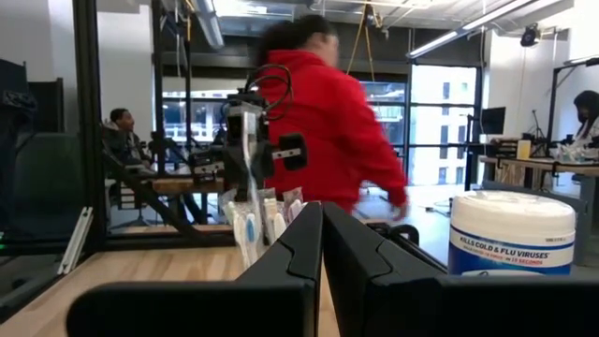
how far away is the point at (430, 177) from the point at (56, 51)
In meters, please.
5.27
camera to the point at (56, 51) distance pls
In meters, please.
3.33
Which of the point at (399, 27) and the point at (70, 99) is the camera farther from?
point at (399, 27)
